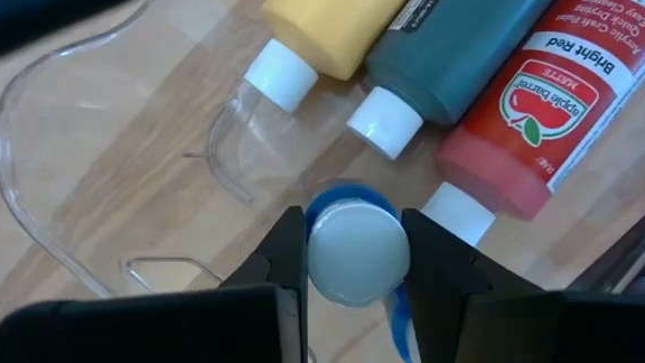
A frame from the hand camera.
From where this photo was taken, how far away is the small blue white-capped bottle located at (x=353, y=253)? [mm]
91
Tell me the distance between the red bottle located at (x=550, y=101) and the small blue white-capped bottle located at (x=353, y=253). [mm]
102
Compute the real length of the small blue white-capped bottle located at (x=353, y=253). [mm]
36
